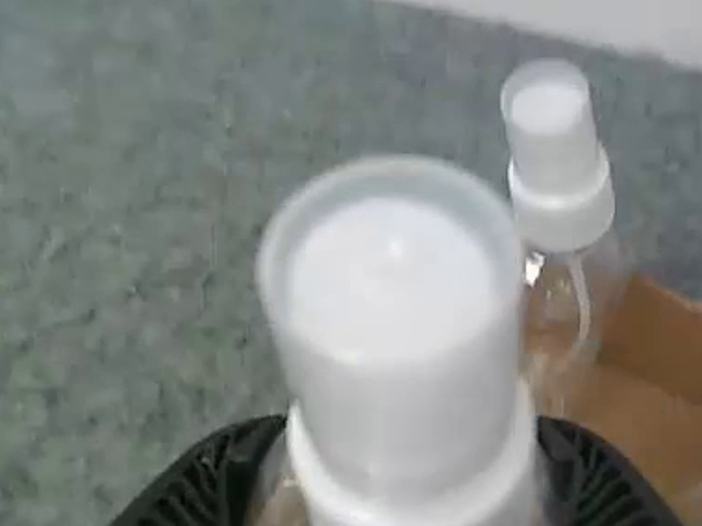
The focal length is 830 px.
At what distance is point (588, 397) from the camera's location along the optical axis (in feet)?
1.066

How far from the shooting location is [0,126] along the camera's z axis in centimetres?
42.1

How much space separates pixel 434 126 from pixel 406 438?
0.348m

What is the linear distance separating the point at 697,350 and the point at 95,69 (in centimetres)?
32.6

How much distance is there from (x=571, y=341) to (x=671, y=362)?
79mm

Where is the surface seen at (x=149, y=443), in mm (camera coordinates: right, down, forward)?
(-74, 67, 318)

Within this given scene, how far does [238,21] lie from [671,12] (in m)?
0.238

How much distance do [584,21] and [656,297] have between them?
0.731 feet

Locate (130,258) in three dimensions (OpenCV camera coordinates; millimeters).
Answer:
(-94, -2, 372)

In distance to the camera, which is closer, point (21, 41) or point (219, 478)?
point (219, 478)

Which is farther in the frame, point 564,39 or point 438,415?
point 564,39

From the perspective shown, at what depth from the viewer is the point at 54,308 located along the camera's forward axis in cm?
35.5

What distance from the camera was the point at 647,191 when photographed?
39.8 centimetres

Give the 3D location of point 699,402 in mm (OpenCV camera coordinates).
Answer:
(138, 56, 320)

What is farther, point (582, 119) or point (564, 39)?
point (564, 39)

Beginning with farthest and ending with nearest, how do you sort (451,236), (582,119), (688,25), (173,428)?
1. (688,25)
2. (173,428)
3. (582,119)
4. (451,236)

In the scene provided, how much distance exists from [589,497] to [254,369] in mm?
245

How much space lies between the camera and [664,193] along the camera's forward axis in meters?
0.397

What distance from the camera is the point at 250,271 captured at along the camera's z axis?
1.208 ft

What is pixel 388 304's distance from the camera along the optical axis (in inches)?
3.26

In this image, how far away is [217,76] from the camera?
0.447m

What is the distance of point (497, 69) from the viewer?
17.73 inches

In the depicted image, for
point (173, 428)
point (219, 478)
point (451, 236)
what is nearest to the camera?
point (451, 236)
